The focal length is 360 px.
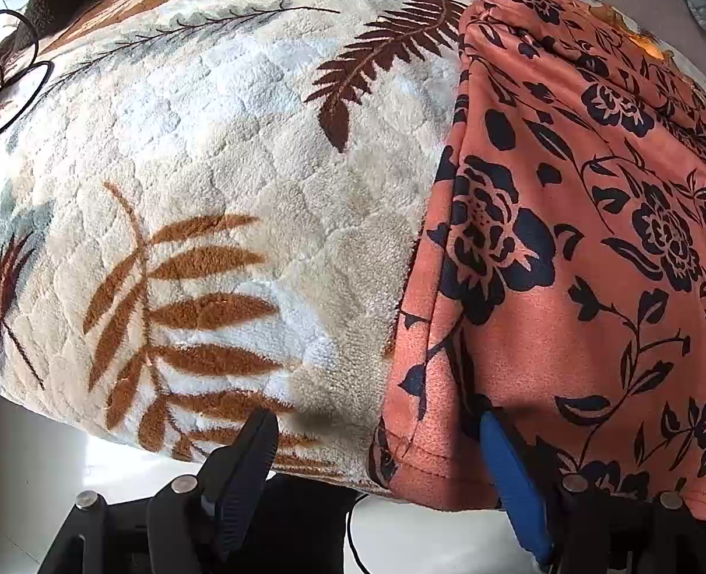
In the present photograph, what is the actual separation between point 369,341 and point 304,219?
0.05 m

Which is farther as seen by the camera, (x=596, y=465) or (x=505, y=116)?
(x=505, y=116)

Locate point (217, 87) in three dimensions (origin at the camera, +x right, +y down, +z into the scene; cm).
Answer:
(-7.3, -10.6, 15.9)

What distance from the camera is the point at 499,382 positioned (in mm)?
121

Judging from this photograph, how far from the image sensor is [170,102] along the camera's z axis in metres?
0.15

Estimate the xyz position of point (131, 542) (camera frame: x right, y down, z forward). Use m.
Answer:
(-0.055, 0.059, 0.057)

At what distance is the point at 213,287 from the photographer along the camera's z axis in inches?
5.08

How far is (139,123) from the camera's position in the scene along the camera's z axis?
14.9cm

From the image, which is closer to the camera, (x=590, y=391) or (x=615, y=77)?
(x=590, y=391)

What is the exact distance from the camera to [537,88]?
184mm

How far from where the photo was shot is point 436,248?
0.12 metres

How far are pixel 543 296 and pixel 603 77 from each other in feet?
0.75

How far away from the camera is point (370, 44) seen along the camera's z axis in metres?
0.18

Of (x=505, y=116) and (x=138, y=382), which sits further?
(x=505, y=116)

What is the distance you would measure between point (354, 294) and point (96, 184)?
0.14 m

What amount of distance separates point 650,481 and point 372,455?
0.515 ft

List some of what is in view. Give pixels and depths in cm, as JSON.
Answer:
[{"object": "plush fleece blanket", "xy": [214, 163], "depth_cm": 14.3}]

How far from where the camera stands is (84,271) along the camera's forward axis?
0.13 metres
